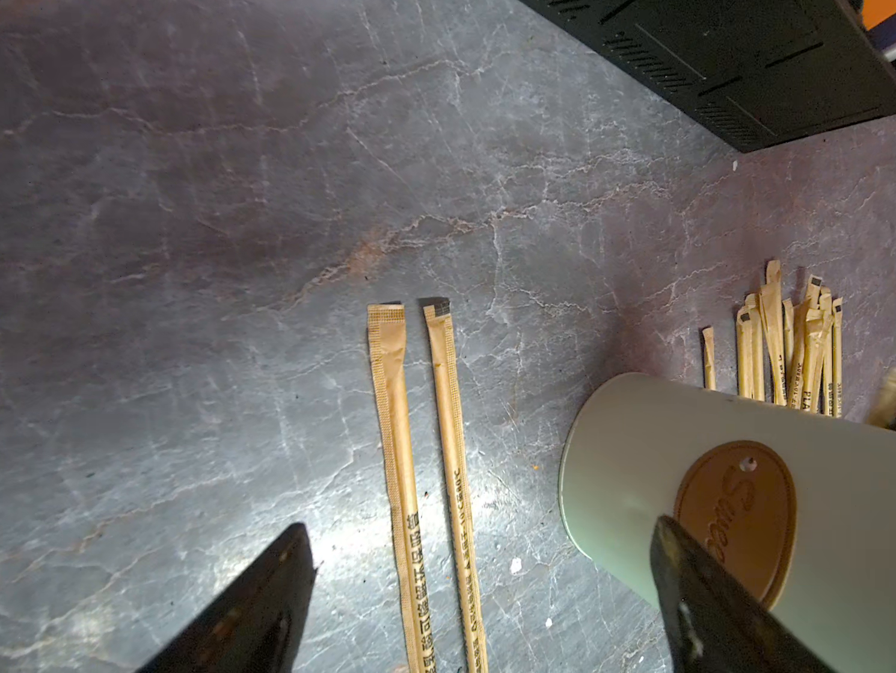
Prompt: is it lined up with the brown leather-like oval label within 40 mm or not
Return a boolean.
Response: False

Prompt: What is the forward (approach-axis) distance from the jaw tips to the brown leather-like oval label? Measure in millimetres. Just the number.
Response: 38

